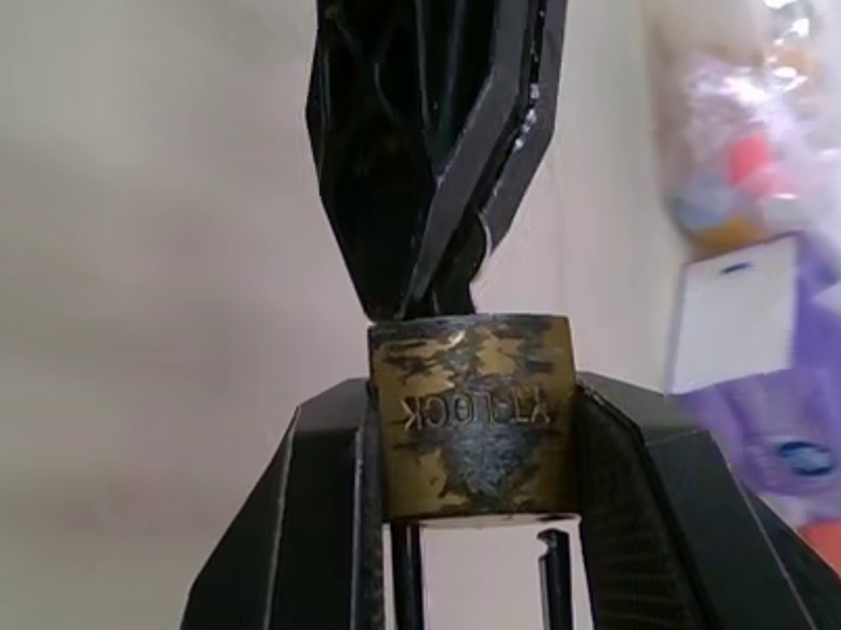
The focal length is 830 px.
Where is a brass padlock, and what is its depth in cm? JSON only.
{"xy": [472, 416], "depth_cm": 9.4}
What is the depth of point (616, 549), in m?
0.08
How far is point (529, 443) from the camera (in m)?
0.09
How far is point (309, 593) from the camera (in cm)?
6.3
